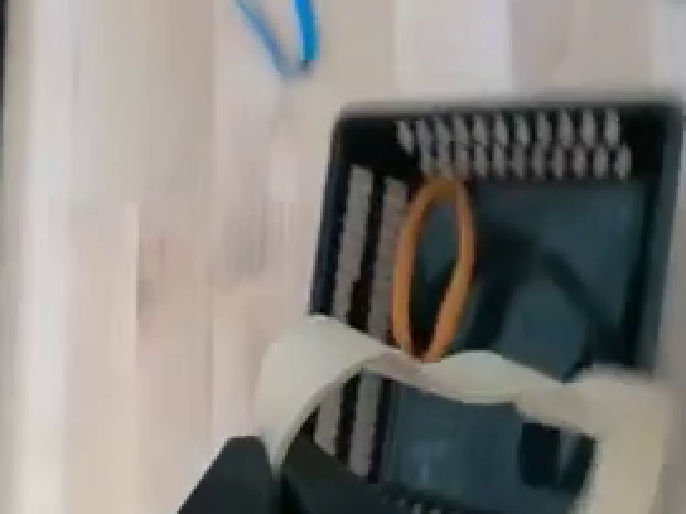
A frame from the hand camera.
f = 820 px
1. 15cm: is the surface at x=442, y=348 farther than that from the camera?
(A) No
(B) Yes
(B) Yes
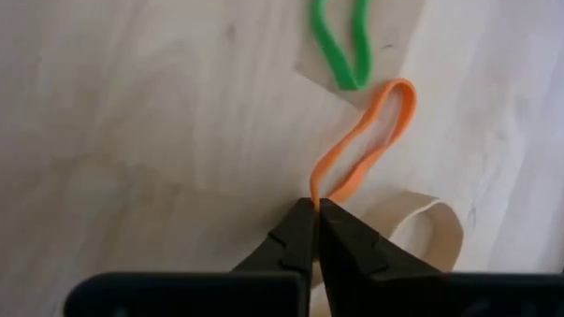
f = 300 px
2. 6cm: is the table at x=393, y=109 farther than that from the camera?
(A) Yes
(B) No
(A) Yes
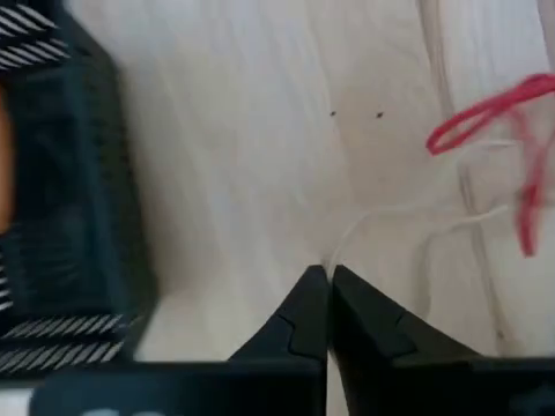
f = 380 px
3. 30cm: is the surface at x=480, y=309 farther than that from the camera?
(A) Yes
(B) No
(B) No
